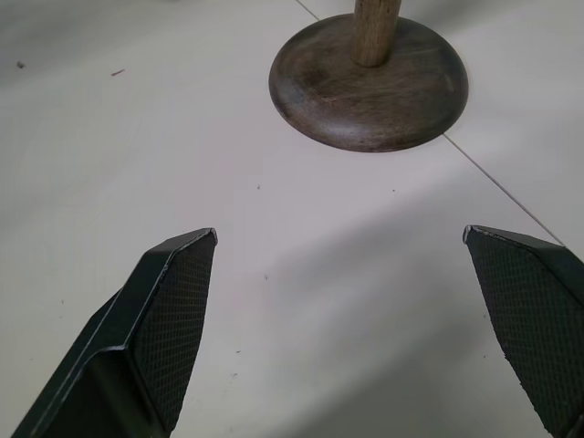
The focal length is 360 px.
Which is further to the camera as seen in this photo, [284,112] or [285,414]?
[284,112]

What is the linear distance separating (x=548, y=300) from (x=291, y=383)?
12.5 cm

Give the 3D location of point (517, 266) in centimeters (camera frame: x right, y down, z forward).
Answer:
(5.2, 1.1, 8.0)

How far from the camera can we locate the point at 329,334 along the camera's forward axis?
0.177 meters

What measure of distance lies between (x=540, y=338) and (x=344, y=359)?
0.110 metres

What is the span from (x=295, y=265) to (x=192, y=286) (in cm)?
11.6

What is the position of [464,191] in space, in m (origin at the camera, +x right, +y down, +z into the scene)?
(0.111, -0.017, 0.223)

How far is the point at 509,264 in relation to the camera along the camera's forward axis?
83mm

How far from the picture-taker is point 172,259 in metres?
0.074

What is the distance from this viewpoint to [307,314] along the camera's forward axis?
0.596 ft

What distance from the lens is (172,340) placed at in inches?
2.81

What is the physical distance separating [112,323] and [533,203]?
0.781ft

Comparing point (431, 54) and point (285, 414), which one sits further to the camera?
point (431, 54)

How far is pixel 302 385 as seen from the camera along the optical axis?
0.548ft

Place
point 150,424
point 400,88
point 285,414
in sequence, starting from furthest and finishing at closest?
point 400,88 → point 285,414 → point 150,424

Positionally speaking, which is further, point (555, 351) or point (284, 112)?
point (284, 112)

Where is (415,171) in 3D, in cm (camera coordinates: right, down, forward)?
(8.4, -3.1, 23.5)

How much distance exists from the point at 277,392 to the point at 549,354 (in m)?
0.123

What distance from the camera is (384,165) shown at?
0.238 metres

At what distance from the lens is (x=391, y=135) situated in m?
0.242

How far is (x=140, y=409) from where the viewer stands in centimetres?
6.3

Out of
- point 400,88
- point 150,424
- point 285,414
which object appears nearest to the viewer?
point 150,424
